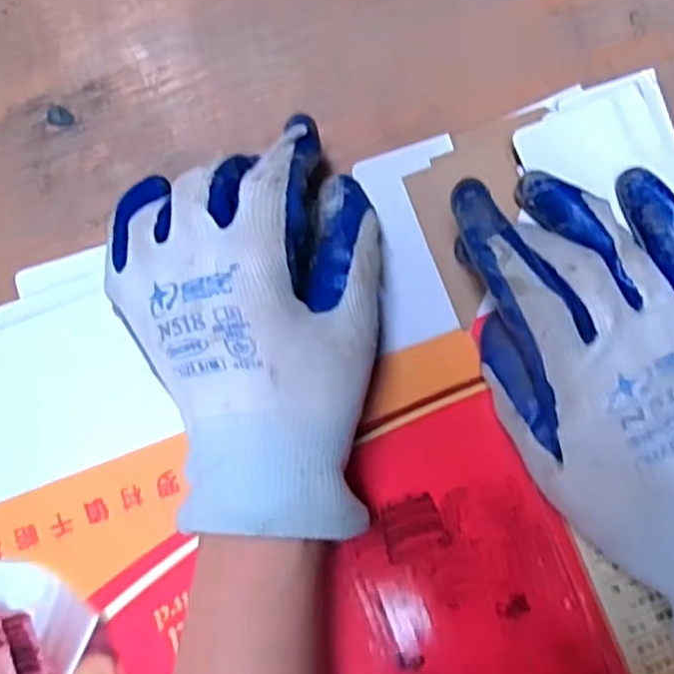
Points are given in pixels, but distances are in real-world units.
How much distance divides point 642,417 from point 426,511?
0.317ft

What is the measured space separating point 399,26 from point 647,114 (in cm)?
12.2

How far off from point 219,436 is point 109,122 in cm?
17.7

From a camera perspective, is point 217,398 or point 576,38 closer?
point 217,398

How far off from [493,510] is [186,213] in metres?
0.18

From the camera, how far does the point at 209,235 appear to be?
24.7cm

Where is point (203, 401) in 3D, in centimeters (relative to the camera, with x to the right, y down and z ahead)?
(-5.0, 2.3, 25.1)

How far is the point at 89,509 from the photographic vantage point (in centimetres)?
30.1

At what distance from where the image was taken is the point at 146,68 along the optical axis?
0.33 metres

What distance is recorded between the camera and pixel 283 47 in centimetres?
32.6

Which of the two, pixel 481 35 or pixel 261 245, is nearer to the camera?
pixel 261 245

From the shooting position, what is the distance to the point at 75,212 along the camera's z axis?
1.061 feet

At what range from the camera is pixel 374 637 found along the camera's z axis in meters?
0.30

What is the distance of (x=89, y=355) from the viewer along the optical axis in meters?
0.33

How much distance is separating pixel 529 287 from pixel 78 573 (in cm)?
22.6

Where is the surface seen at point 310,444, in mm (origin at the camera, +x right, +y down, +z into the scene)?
(-10, 38, 244)

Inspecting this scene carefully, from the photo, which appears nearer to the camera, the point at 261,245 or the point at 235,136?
the point at 261,245

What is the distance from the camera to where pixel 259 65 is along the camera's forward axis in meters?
0.33

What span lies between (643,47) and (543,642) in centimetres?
27.4

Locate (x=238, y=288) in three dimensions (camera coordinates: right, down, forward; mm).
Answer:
(-35, -18, 238)

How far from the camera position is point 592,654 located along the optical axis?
0.960 ft
